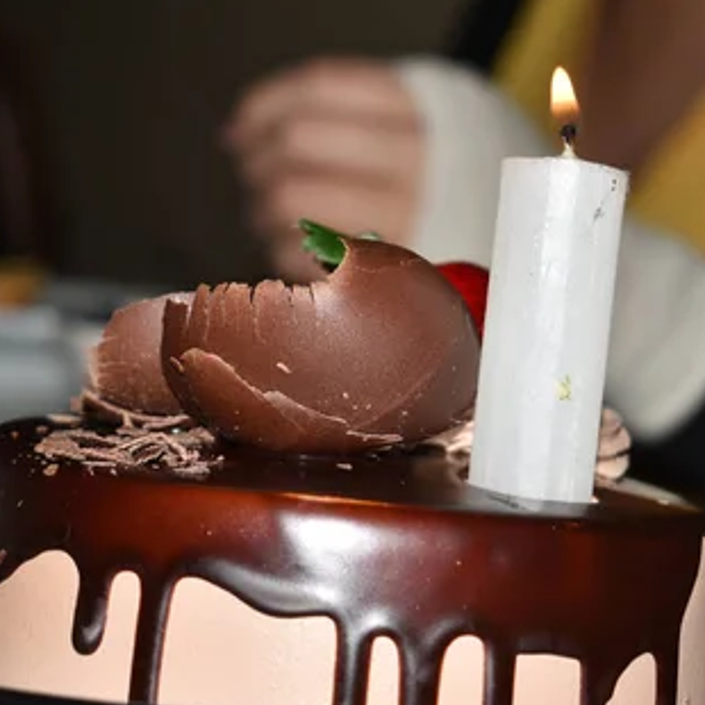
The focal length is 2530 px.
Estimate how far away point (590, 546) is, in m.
0.522
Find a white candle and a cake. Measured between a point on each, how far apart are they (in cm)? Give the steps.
White candle: pixel (546, 326), depth ≈ 51.6 cm
Cake: pixel (326, 533), depth ≈ 51.0 cm
Offset in the image plane ≈ 6.1 cm
Depth offset = 51.6 − 51.0 = 0.6 cm
Distance = √(offset in the image plane² + depth offset²) = √(6.1² + 0.6²) = 6.1 cm
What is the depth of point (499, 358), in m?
0.522
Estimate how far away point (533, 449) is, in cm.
52.4
